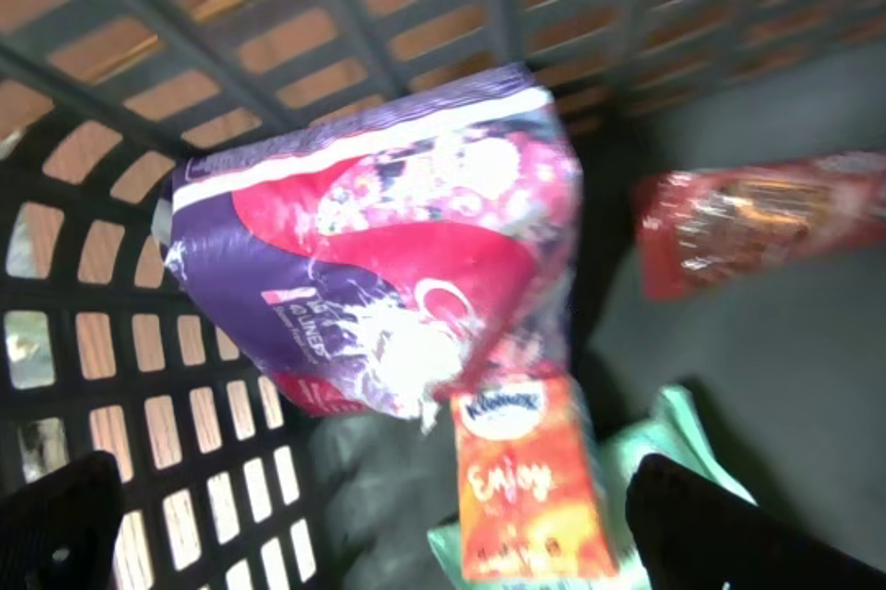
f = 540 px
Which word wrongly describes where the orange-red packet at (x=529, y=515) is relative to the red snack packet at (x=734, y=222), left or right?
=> right
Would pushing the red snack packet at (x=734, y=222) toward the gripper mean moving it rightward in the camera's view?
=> no
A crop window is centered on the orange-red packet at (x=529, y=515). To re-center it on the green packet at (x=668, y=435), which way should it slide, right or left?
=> right
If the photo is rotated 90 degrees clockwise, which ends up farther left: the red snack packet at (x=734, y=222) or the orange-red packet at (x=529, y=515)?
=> the orange-red packet
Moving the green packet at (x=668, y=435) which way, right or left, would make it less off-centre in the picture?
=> left
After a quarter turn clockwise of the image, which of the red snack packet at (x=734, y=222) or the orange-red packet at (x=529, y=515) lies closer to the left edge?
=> the orange-red packet
